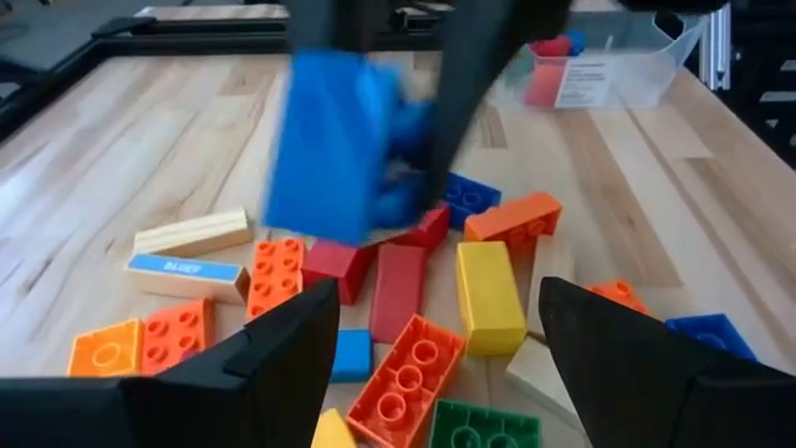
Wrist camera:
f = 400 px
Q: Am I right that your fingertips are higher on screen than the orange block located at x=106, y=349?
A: yes
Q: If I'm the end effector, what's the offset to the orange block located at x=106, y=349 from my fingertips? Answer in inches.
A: 6.6 in left; 3.1 in down; 3.2 in forward
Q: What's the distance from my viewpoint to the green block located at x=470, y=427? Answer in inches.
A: 7.2 in
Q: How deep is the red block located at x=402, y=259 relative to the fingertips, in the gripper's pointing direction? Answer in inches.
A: 5.2 in
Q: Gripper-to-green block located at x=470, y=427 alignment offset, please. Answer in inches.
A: 0.8 in right; 3.6 in down
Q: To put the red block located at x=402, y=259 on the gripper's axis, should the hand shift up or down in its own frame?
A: down
